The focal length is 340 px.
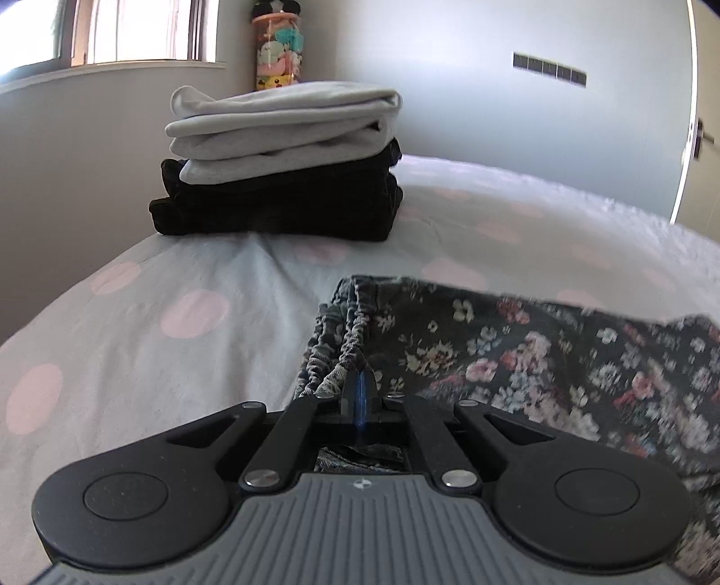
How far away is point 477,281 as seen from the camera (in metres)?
0.335

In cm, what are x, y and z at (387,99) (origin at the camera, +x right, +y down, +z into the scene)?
(2.4, -19.1, 27.8)

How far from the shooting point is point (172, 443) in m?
0.063

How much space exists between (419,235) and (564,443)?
37.9 centimetres

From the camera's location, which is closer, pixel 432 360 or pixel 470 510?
pixel 470 510

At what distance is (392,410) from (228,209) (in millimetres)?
370

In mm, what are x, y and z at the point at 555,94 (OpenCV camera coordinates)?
(1063, -1128, 1350)

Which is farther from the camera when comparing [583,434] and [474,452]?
[583,434]

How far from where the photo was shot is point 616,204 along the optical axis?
0.872 m

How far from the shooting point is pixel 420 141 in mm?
1720

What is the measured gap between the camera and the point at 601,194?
1508mm

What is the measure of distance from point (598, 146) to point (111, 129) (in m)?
2.345

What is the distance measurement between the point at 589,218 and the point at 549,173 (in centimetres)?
122.6

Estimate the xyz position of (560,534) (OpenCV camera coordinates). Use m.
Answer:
(0.033, 0.040, 0.038)

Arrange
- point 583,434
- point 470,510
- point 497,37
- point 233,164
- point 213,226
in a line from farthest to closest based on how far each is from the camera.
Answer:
point 497,37
point 213,226
point 233,164
point 583,434
point 470,510

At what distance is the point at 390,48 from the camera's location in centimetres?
148.1

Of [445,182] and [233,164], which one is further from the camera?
[445,182]

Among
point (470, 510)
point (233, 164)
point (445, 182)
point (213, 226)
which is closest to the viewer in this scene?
point (470, 510)

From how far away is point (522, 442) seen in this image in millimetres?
72

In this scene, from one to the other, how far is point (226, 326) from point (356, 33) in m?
1.973

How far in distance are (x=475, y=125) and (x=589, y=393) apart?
1.800 metres

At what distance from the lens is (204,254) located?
360 millimetres

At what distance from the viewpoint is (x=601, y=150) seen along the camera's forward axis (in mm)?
1398
